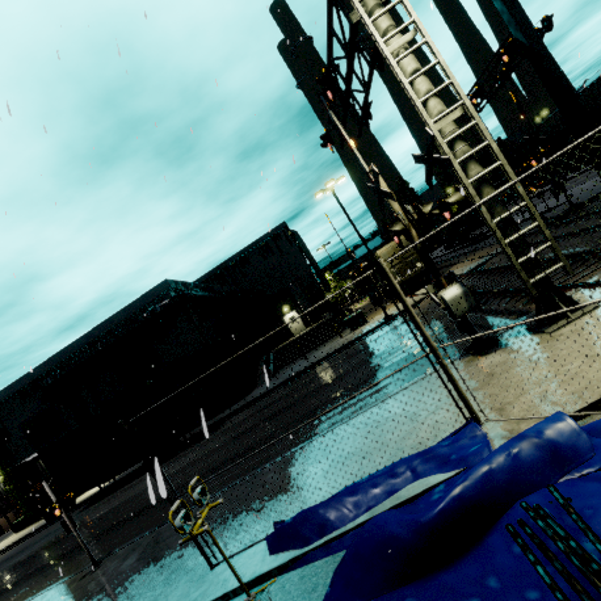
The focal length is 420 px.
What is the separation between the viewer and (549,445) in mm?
4895

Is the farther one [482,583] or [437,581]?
[437,581]

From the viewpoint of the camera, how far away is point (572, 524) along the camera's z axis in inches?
152

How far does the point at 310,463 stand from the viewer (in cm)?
937

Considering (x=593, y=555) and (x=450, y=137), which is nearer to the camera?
(x=593, y=555)

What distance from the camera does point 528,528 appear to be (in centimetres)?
412

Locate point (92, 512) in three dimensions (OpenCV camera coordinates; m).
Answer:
(-11.96, 12.20, 22.38)

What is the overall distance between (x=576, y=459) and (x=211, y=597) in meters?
5.45

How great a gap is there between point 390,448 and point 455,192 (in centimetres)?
521

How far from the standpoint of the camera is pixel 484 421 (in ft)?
22.2

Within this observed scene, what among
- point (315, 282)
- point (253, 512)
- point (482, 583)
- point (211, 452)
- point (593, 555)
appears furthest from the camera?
point (315, 282)

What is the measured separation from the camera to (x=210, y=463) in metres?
16.8

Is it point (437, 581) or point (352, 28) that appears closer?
point (437, 581)

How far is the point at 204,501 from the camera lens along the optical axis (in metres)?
5.87

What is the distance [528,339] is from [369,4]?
7.75 meters

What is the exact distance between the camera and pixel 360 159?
11.2 metres

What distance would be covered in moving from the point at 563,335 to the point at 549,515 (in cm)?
526

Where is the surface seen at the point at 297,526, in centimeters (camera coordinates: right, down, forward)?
(-6, 359, 634)

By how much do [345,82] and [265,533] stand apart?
37.4 ft

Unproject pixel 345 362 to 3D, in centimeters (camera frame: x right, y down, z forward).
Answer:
(226, 331, 2158)

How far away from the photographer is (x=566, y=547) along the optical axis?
354 cm

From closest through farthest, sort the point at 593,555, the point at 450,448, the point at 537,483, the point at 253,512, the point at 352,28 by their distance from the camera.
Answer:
the point at 593,555, the point at 537,483, the point at 450,448, the point at 253,512, the point at 352,28

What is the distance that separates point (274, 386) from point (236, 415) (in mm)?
3078
